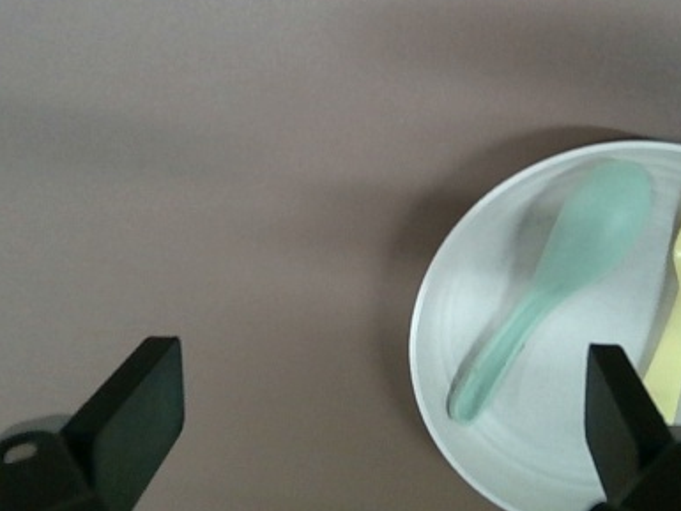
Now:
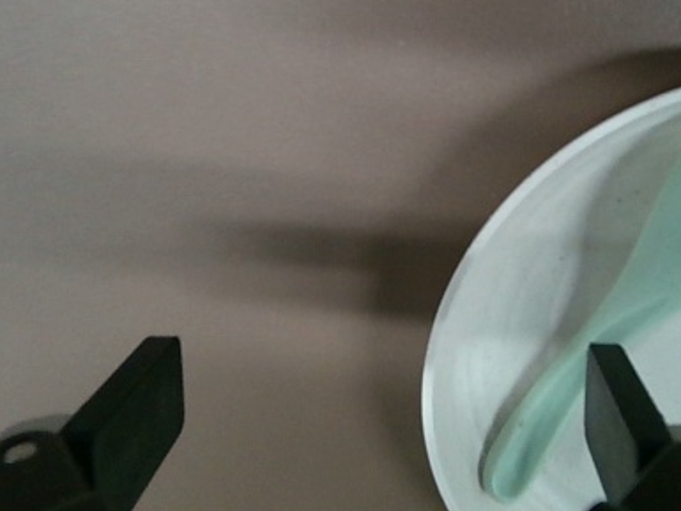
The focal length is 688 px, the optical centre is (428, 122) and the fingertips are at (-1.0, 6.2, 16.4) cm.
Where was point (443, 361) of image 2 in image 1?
[423, 326]
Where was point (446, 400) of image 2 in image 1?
[425, 353]
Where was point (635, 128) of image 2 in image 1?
[545, 174]
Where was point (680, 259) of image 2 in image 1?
[571, 256]
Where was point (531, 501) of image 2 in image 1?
[483, 428]
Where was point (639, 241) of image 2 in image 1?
[547, 244]
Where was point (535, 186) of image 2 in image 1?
[483, 207]
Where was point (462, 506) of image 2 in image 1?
[435, 425]
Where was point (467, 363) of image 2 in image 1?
[440, 328]
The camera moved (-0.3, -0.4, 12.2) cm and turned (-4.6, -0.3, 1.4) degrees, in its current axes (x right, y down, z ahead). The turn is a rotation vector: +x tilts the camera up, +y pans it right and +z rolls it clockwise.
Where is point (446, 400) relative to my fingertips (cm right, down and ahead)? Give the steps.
In image 1: (425, 353)
Lens distortion: small
Without the rotation = (425, 353) rotated by (4.6, 0.3, -1.4) degrees = (433, 293)
Parallax in y = 293 − 400 = -107 px
Pixels from centre = 293 − 122 = 171 px
Depth = (focal length × move down − pixels from centre × move ahead) ÷ parallax = (688 × (-0.4) − 171 × 12.2) ÷ (-107) = (-275.2 − 2086.2) ÷ (-107) = -2361.4 ÷ (-107) = 22.1 cm
Right of the camera = (x − centre x) × depth ÷ focal length = (446 − 428) × 22.1 ÷ 688 = 0.6 cm
Down from the camera = (y − centre y) × depth ÷ focal length = (400 − 122) × 22.1 ÷ 688 = 8.9 cm
Offset = (right, down, depth) − fingertips = (0.6, 8.9, 22.1) − (-1.0, 6.2, 16.4) = (1.6, 2.7, 5.7) cm
If I closed now, would that point be between the fingertips? no
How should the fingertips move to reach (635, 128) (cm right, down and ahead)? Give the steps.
In image 1: (545, 174)
Lens distortion: small
Without the rotation = (545, 174) rotated by (4.6, 0.3, -1.4) degrees = (549, 116)
Parallax in x = 549 − 635 = -86 px
Pixels from centre = 549 − 428 = 121 px
Depth = (focal length × move right − pixels from centre × move ahead) ÷ parallax = (688 × (-0.3) − 121 × 12.2) ÷ (-86) = (-206.4 − 1476.2) ÷ (-86) = -1682.6 ÷ (-86) = 19.6 cm
Right of the camera = (x − centre x) × depth ÷ focal length = (635 − 428) × 19.6 ÷ 688 = 5.9 cm
Down from the camera = (y − centre y) × depth ÷ focal length = (128 − 122) × 19.6 ÷ 688 = 0.2 cm
Offset = (right, down, depth) − fingertips = (5.9, 0.2, 19.6) − (-1.0, 6.2, 16.4) = (6.9, -6.0, 3.2) cm
If I closed now, would that point be between the fingertips? no
